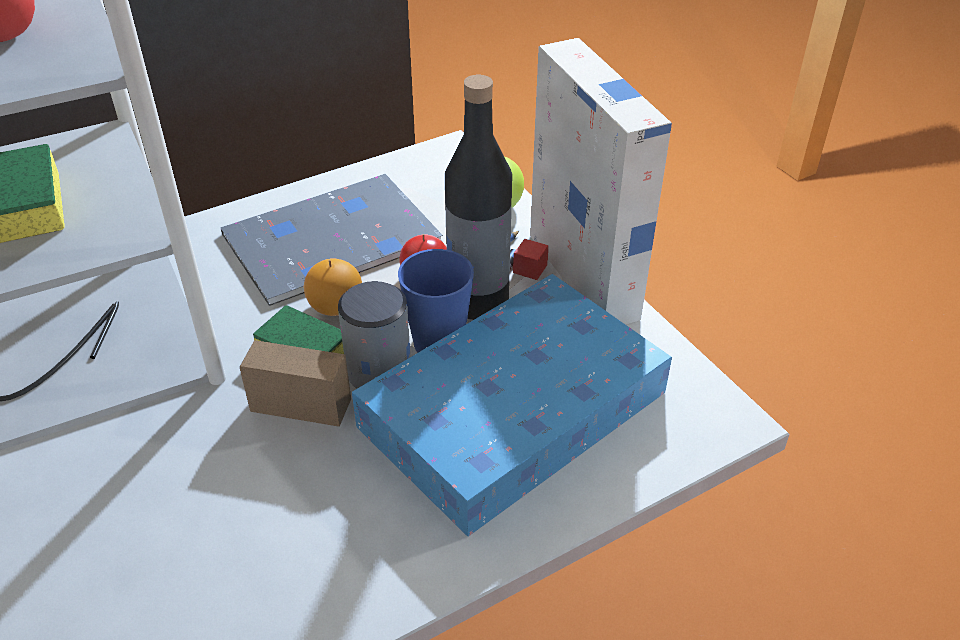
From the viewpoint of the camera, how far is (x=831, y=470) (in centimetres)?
191.9

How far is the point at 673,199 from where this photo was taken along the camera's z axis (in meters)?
2.597

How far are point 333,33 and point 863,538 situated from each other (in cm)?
131.8

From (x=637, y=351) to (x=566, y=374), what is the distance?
0.286 ft

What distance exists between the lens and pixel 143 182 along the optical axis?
3.403 ft

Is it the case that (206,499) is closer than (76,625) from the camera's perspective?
No

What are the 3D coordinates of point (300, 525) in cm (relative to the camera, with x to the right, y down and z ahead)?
(-17.8, 20.3, 94.6)

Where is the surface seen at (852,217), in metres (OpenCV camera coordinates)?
(0.989, -0.272, 2.538)

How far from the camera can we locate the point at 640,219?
1.050m

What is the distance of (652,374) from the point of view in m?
1.027

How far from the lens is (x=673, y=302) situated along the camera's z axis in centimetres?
228.9

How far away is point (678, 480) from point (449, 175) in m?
0.408

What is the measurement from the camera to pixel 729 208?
256.7 cm

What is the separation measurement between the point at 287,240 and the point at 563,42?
1.443 ft

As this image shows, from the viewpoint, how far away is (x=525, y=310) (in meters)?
1.092

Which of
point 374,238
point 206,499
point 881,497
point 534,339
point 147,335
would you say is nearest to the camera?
point 206,499

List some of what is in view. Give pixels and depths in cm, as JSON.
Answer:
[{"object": "cup", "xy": [435, 281], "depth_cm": 111.5}]

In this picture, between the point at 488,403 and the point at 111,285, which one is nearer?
the point at 488,403
